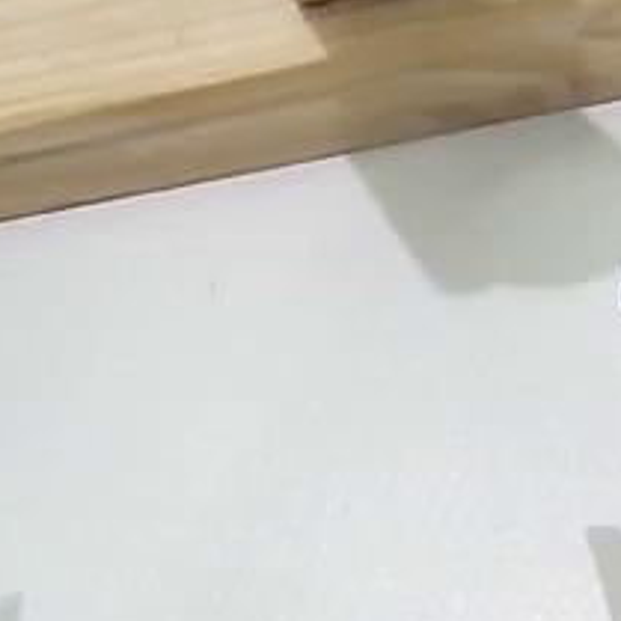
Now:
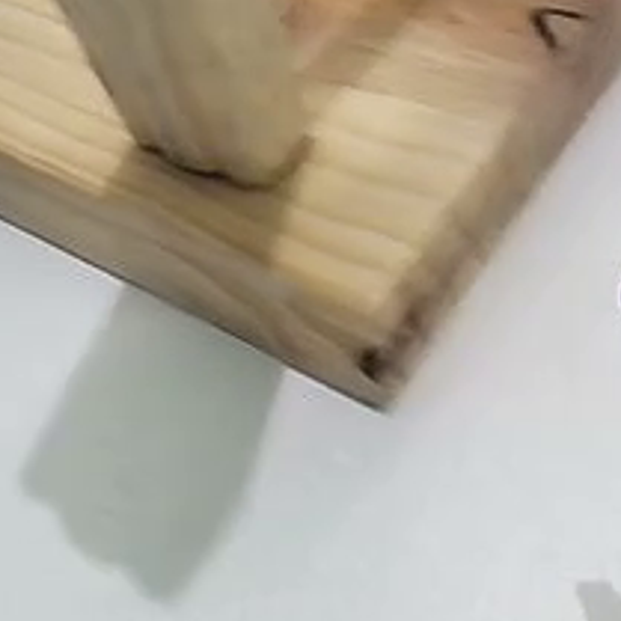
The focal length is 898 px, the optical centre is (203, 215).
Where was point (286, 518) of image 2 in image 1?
[194, 213]
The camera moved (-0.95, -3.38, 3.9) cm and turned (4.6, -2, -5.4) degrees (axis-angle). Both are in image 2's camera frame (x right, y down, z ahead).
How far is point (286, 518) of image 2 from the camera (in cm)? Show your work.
Same point in image 1: (194, 213)
Lens distortion: small
Without the rotation = (194, 213) rotated by (-4.6, 2, 5.4) degrees = (222, 286)
Shift in y = 286 - 518 = -232 px
Pixels from centre = 286 - 215 = 71 px
Depth = (focal length * move down - pixels from centre * move ahead) / shift = (898 * (-3.38) - 71 * 3.9) / (-232) = (-3035.24 - 276.9) / (-232) = -3312.14 / (-232) = 14.3 cm
